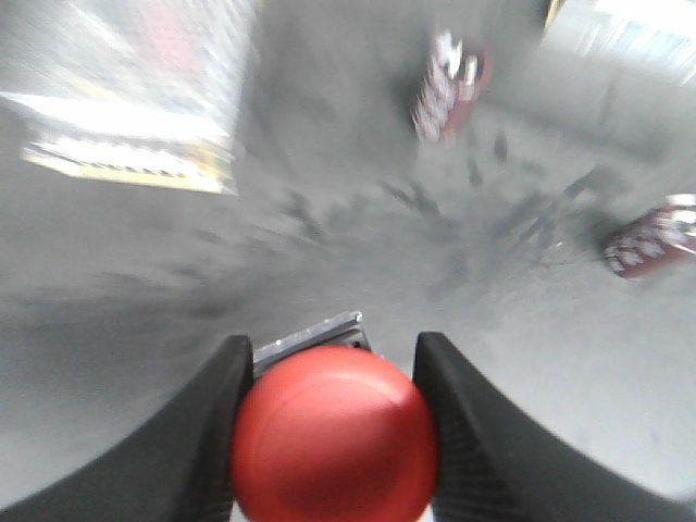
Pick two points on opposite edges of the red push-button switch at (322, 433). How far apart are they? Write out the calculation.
Real size ≈ 3.6 cm
Edges: (234, 433), (435, 433)
Size in pixels = 435 − 234 = 201 px
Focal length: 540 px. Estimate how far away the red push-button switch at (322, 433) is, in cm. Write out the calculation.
Distance from the camera = focal length × real size ÷ size in pixels = 540 × 3.6 ÷ 201 = 9.7 cm
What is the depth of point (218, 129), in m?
0.298
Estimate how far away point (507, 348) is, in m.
0.298
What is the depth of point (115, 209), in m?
0.319
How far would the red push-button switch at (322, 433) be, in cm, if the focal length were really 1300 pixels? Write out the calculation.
Distance from the camera = focal length × real size ÷ size in pixels = 1300 × 3.6 ÷ 201 = 23.3 cm
